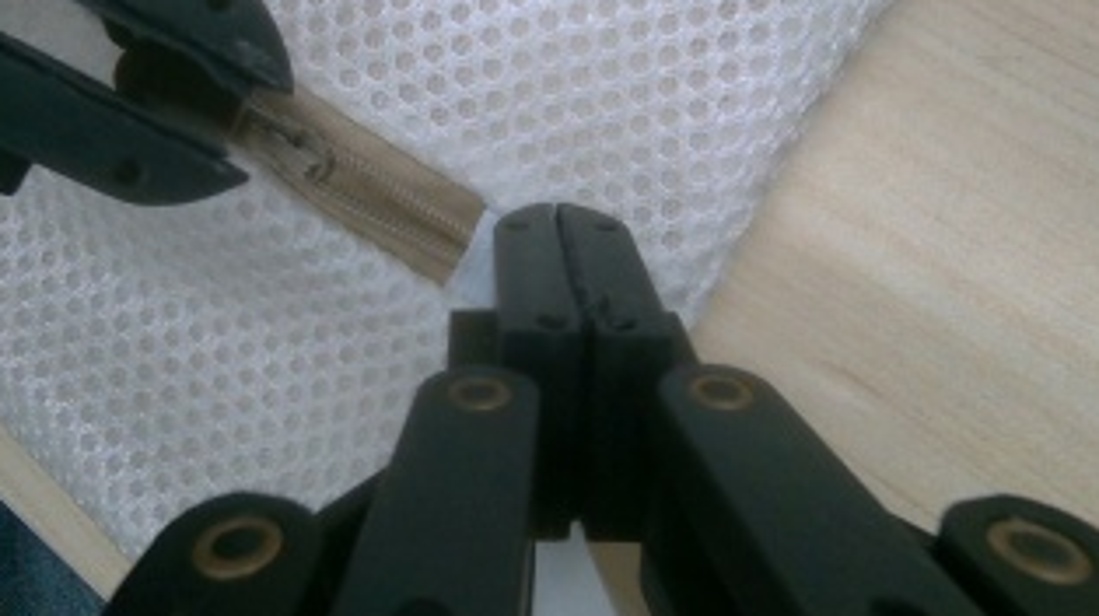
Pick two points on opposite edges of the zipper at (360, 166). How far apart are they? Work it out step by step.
Actual size ~ 1.4 cm
Edge pixels: (331, 214), (379, 137)
Size in pixels = sqrt((379 - 331)**2 + (214 - 137)**2) = 91 px
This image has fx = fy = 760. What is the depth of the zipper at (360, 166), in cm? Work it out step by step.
Depth = focal length * actual size / size in pixels = 760 * 1.4 / 91 = 11.7 cm
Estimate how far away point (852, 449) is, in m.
0.104
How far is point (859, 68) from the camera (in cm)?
10.9
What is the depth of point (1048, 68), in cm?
10.4
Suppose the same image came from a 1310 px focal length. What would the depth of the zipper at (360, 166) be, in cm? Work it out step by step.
Depth = focal length * actual size / size in pixels = 1310 * 1.4 / 91 = 20.2 cm
